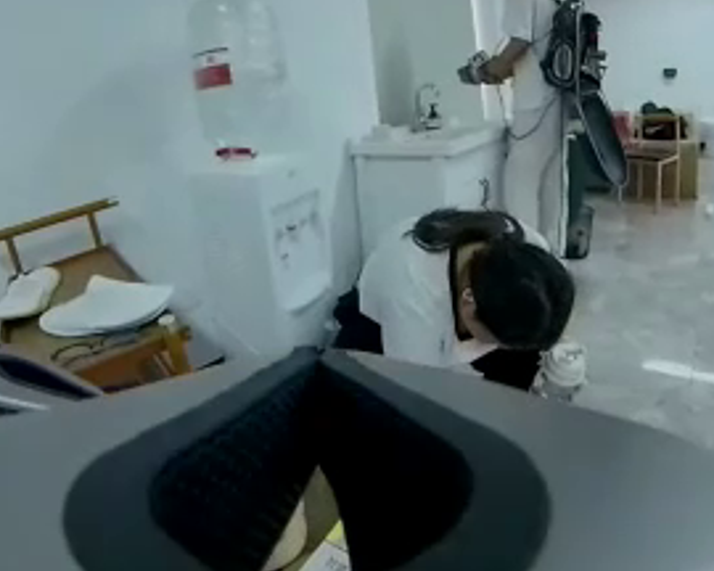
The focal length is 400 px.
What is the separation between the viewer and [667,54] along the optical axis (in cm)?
381.1

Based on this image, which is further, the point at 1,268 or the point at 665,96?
the point at 665,96

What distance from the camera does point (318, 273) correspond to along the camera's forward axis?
50.49 inches

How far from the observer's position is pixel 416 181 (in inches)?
64.73

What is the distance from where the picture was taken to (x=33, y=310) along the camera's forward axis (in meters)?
0.68

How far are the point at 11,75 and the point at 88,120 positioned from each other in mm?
257

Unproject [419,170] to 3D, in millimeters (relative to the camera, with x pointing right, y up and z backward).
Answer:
(266, 468, -1610)

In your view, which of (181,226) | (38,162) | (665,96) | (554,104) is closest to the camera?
(38,162)

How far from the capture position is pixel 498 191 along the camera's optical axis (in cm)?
195.0

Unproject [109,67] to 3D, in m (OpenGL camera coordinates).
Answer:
(-0.746, 0.613, -0.926)

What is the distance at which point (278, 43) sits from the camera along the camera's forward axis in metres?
0.98

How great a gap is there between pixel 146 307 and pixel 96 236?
1.985 ft

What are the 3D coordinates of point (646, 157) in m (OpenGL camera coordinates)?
(2.358, 0.872, -2.764)

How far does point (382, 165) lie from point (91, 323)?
1.39 m

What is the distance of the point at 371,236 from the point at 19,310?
152.5 cm

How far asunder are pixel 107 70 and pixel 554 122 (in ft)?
5.90

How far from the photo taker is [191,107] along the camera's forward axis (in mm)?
1163

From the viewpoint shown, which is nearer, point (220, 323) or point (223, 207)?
point (223, 207)

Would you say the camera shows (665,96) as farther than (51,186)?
Yes

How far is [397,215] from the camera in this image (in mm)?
1791

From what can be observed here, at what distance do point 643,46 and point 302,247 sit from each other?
5.47 meters

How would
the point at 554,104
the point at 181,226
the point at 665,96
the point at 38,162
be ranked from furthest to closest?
the point at 665,96 > the point at 554,104 > the point at 181,226 > the point at 38,162

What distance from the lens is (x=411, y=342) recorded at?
918 mm
